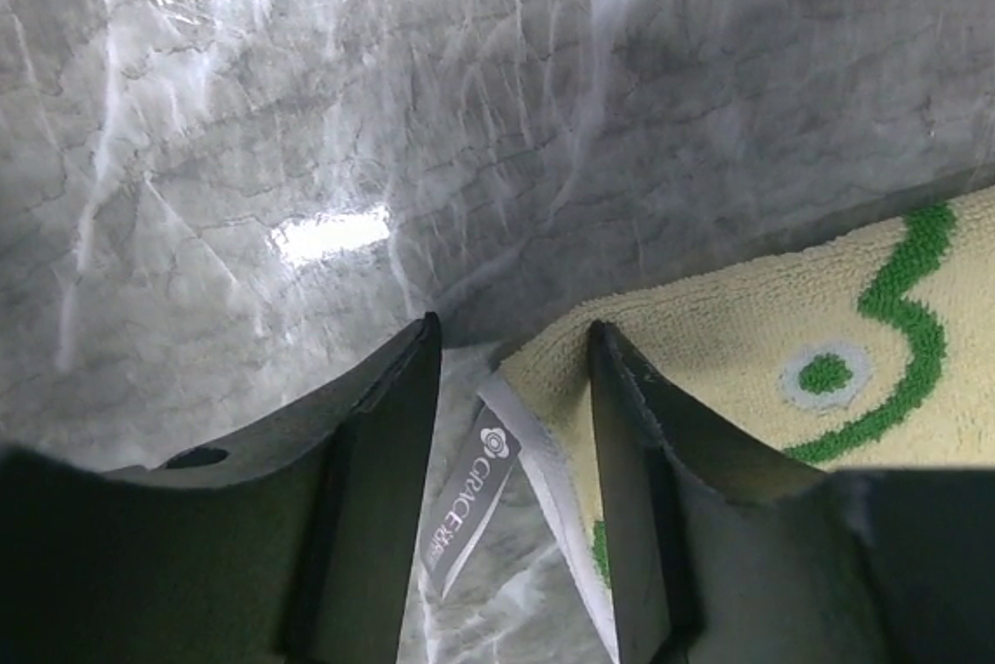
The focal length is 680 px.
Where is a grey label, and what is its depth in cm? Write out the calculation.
Pixel: (457, 523)
Opposite edges: (443, 490), (490, 513)
Size in the image = √((490 − 443)² + (513 − 490)²) = 52 px
Physical size ≈ 1.4 cm
Depth = focal length × physical size ÷ size in the image = 680 × 1.4 ÷ 52 = 18.3 cm
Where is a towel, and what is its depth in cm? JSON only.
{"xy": [933, 337], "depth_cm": 15.0}
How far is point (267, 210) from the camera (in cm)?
13.8
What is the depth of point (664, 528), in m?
0.061
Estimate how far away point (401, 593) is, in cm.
11.2
